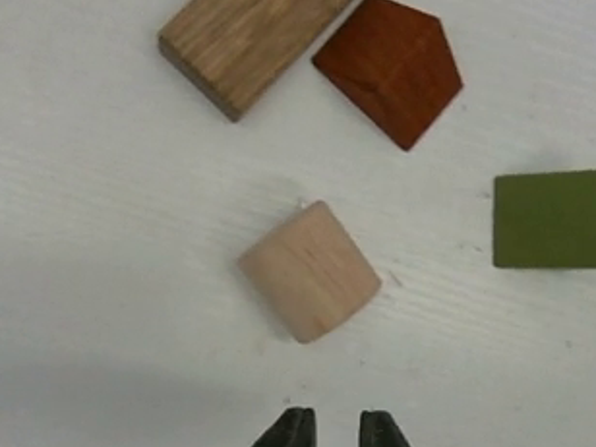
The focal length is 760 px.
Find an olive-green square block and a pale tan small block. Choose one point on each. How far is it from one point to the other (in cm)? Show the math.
Olive-green square block: at (554, 217), depth ~ 22.7 cm
Pale tan small block: at (306, 269), depth ~ 19.6 cm
Offset in the image plane ~ 7.4 cm
Depth offset = 22.7 - 19.6 = 3.1 cm
Total distance = sqrt(offset in the image plane**2 + depth offset**2) = sqrt(7.4**2 + 3.1**2) = 8.0 cm
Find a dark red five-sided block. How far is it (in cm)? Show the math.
Position in the image: (393, 68)
Edge pixels: (348, 15), (445, 107)
Size in pixels = sqrt((445 - 348)**2 + (107 - 15)**2) = 134 px
Real size ~ 3.9 cm
Distance = focal length * real size / size in pixels = 760 * 3.9 / 134 = 22.1 cm
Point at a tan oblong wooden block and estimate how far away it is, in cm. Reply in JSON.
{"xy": [268, 0], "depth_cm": 20.3}
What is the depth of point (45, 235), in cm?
20.5
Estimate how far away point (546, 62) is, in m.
0.24
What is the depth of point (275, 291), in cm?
19.8
